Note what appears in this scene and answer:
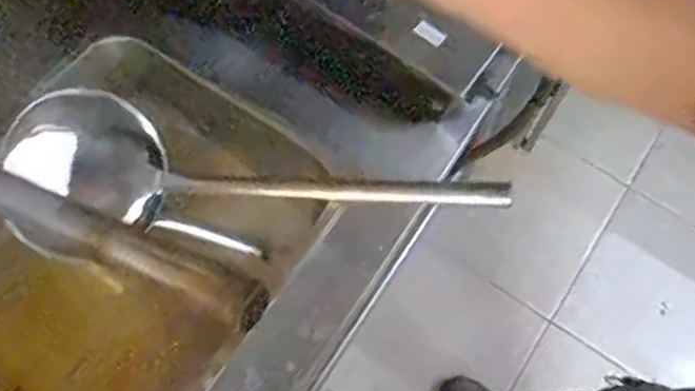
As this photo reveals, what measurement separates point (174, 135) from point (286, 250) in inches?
6.55

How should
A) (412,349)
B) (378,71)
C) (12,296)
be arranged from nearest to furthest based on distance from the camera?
(12,296) < (378,71) < (412,349)

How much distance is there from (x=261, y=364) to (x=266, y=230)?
13.8 cm

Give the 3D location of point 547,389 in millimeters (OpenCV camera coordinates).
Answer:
(417, 405, 1439)

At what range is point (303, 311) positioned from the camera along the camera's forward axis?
72.8cm

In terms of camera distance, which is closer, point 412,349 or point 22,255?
point 22,255

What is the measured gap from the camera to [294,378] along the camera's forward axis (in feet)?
2.354

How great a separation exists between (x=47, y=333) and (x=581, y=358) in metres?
1.125

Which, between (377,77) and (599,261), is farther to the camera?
(599,261)

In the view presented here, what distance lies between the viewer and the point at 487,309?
146.6 cm

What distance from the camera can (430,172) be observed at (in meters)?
0.851

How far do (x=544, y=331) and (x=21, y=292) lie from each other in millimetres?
1100

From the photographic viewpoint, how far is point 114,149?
72.7 cm

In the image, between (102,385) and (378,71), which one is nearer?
(102,385)

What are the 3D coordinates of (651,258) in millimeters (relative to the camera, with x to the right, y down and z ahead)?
(649, 135, 1470)

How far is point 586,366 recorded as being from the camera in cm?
145.6

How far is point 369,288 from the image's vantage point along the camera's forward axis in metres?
0.749

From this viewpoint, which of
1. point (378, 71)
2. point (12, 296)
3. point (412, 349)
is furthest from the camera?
point (412, 349)

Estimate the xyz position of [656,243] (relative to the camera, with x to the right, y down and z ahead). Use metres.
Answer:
(0.650, 0.102, 1.447)

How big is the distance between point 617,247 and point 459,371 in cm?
43.5

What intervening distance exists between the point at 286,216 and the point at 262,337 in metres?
0.128

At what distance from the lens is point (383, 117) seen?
2.714 ft

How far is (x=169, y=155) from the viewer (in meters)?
0.702
